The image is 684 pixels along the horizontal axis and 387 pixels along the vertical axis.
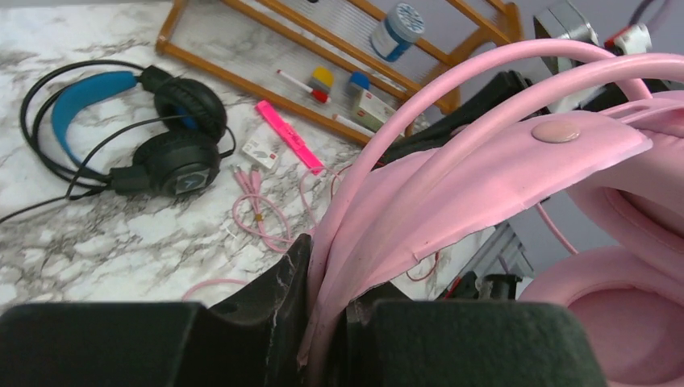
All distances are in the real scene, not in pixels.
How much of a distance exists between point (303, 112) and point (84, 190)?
0.353m

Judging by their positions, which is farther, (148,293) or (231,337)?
(148,293)

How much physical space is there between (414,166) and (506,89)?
21.9 cm

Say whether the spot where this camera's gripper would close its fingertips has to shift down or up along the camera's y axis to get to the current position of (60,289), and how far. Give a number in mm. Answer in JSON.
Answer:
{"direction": "down", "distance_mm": 84}

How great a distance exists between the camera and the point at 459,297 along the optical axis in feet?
2.231

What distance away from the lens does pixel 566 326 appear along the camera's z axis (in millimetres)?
34

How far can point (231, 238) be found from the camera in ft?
1.669

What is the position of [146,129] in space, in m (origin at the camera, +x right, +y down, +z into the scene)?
(-0.286, -0.098, 0.498)

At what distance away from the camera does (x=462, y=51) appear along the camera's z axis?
2.193 ft

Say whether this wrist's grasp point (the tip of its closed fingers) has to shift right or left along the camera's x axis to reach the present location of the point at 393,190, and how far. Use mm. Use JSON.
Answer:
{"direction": "right", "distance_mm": 22}

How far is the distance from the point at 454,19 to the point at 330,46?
0.846 ft

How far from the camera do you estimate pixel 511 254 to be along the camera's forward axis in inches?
33.82

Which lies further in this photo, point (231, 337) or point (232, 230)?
point (232, 230)

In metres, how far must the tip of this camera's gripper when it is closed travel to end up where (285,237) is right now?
0.417

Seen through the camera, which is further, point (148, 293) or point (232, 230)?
point (232, 230)

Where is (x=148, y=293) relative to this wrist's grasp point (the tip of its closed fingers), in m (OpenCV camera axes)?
(-0.238, 0.101, 0.280)

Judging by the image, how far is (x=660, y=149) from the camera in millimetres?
108

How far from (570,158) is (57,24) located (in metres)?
0.647

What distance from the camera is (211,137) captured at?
476mm

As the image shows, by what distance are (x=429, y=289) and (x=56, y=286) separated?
1.880 ft

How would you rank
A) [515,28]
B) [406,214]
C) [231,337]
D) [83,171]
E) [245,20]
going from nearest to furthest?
1. [231,337]
2. [406,214]
3. [83,171]
4. [515,28]
5. [245,20]

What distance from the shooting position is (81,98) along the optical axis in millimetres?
444

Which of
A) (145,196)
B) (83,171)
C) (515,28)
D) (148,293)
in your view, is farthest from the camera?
(515,28)

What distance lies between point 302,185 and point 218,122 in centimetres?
18.6

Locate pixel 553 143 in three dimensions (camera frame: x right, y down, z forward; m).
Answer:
(0.058, -0.015, 0.096)

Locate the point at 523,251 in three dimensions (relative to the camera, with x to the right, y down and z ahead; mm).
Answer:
(456, 139, 887)

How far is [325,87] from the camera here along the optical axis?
66.3 cm
